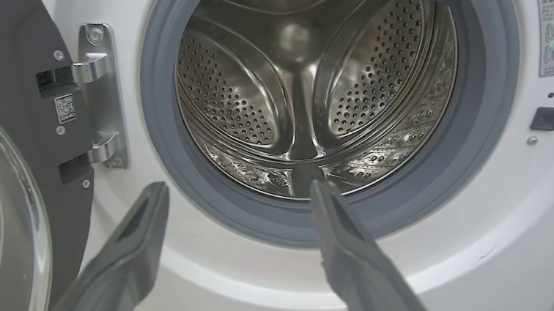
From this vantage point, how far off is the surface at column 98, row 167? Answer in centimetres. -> 36.4 cm
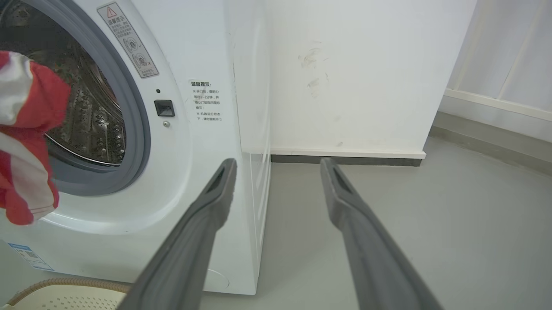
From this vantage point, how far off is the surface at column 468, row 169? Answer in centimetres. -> 92.3 cm
